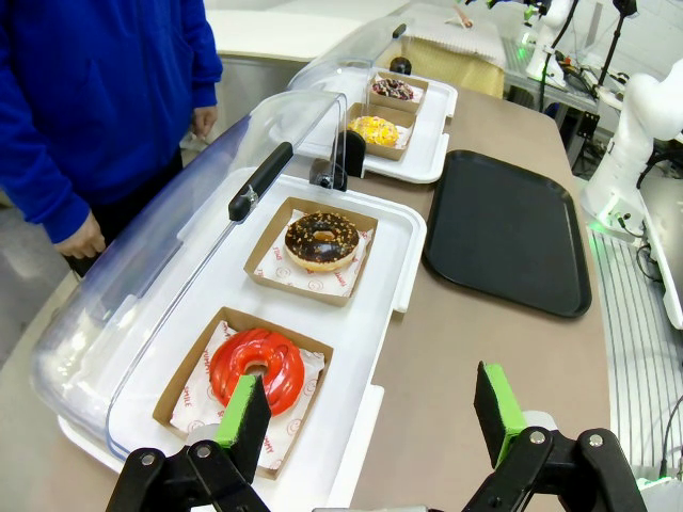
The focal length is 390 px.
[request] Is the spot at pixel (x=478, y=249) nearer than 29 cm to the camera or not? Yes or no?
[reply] no
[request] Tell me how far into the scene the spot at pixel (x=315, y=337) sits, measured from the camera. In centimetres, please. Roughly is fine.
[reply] 42
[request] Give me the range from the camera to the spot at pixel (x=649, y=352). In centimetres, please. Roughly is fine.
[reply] 60
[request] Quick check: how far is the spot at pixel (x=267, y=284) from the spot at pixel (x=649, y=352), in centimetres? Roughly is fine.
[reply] 75
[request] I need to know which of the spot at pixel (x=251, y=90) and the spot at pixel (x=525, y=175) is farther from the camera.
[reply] spot at pixel (x=251, y=90)
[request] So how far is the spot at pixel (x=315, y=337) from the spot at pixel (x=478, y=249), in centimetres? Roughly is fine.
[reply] 28
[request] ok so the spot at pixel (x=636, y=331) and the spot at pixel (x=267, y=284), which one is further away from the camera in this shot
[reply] spot at pixel (x=636, y=331)
